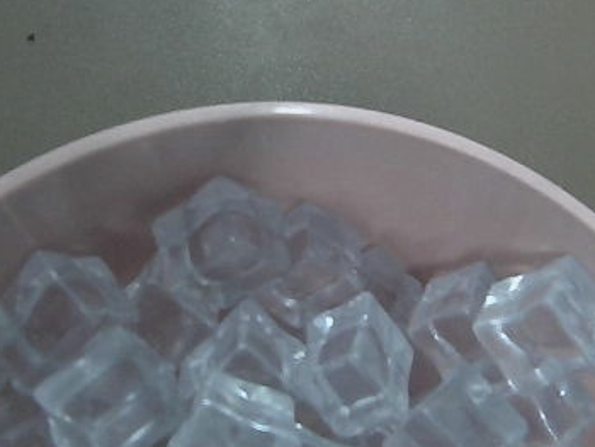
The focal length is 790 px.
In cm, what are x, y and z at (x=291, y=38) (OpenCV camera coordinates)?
(-0.2, -6.4, 26.9)

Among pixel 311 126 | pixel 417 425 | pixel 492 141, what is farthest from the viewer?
pixel 492 141

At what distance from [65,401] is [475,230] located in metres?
0.099

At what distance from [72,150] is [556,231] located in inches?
4.04

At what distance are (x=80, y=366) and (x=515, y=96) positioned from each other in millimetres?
181

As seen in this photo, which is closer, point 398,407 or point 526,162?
point 398,407

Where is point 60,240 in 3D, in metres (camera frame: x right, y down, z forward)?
(-0.051, 0.004, 0.173)

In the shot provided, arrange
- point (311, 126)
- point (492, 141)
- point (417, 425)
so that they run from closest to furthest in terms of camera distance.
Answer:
point (311, 126)
point (417, 425)
point (492, 141)

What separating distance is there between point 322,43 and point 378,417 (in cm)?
13.8

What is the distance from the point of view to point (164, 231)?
18.5 cm

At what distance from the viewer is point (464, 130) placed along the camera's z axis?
10.76 inches

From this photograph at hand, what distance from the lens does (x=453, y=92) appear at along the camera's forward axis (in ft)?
0.903

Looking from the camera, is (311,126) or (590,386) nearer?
(311,126)

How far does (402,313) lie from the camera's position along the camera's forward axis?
0.636ft

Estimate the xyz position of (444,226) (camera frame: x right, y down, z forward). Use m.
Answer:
(0.036, 0.001, 0.189)

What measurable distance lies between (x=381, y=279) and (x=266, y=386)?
40 millimetres

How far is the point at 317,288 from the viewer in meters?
0.194

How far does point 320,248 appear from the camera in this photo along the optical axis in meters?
0.196

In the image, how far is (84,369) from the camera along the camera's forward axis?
174mm

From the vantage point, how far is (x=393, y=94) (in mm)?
271

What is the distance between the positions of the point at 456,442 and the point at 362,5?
0.159 metres

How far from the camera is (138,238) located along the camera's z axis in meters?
0.187

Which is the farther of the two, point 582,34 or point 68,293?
point 582,34
